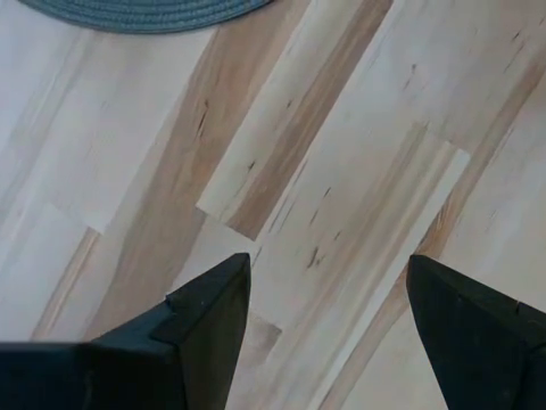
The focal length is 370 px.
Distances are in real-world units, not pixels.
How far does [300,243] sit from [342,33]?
13.0 centimetres

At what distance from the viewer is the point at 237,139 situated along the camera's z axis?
0.764 feet

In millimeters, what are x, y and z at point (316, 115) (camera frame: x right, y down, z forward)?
(27, -55, 225)

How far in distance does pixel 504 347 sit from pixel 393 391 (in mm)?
189

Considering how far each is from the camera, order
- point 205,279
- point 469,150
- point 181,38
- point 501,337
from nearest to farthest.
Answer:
point 501,337
point 205,279
point 469,150
point 181,38

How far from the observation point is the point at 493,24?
207mm

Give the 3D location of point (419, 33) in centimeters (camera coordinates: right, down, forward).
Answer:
(8.8, -10.3, 21.4)

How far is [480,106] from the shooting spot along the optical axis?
0.210 m

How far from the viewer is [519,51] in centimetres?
20.5

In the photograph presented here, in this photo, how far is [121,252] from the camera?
247mm

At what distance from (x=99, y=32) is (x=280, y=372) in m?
0.246

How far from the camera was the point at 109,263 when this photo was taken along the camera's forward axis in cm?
24.8

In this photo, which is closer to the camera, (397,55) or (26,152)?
(397,55)

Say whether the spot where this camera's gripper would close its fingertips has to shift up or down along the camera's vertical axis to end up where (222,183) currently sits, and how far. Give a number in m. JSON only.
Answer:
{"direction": "up", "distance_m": 0.033}

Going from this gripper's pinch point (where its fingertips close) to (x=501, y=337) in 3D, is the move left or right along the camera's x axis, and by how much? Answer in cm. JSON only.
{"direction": "right", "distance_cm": 2.1}

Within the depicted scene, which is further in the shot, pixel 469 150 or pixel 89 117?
pixel 89 117

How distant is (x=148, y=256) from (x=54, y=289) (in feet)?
0.229

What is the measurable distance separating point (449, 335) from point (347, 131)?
0.161 metres

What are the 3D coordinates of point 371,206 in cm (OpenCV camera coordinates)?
(6.1, 0.1, 22.2)

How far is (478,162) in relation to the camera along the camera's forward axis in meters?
0.211

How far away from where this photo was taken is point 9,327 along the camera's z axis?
0.854 ft

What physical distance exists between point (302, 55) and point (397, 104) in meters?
0.065

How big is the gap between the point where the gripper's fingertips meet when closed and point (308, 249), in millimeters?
121

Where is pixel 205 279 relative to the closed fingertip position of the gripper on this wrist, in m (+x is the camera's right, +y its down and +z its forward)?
(-0.035, -0.003, -0.021)

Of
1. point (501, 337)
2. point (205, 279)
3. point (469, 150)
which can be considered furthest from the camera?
point (469, 150)

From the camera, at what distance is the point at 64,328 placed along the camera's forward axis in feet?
0.835

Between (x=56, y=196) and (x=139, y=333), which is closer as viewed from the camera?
(x=139, y=333)
